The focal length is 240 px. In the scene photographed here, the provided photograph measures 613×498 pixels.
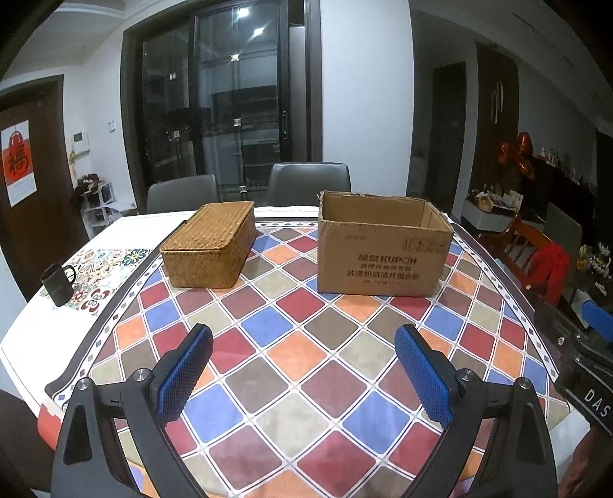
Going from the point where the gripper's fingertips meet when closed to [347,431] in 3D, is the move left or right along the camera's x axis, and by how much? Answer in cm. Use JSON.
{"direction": "right", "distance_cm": 5.4}

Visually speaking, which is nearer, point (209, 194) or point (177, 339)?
point (177, 339)

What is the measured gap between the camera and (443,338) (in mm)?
335

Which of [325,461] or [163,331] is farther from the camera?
[163,331]

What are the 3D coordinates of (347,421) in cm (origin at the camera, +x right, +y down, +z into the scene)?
(5.5, 20.0, 24.0)

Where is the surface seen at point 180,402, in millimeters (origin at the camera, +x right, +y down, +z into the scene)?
(-47, 54, 69)

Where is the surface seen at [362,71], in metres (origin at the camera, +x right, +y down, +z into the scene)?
(0.365, -1.166, 1.077)

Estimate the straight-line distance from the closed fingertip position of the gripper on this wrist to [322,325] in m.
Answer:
0.26

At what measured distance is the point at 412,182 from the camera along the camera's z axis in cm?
328.9

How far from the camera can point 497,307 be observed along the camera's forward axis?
376 millimetres

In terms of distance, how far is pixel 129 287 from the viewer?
45.9 centimetres

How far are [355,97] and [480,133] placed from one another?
1.71 metres

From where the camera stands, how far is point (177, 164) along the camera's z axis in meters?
1.63

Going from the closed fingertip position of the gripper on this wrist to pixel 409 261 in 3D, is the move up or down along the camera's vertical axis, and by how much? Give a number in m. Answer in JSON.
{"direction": "up", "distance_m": 0.033}

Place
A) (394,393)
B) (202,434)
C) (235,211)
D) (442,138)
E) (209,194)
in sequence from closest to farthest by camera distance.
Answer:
1. (202,434)
2. (394,393)
3. (235,211)
4. (209,194)
5. (442,138)

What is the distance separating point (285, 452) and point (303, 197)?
999 mm

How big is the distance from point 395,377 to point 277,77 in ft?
5.54

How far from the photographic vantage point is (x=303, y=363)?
0.32 metres

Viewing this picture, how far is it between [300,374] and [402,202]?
1.281 feet

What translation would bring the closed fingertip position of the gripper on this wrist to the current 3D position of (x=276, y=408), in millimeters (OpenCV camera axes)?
(-34, 155, 129)

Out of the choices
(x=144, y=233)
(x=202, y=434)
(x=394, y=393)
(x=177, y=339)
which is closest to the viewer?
(x=202, y=434)

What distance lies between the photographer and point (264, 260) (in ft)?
1.78

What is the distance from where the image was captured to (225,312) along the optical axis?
0.41 m

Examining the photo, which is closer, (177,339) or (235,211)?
(177,339)

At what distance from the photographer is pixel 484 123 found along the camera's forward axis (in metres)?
1.65

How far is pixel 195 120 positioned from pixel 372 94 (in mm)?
1254

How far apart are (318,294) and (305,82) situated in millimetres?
1454
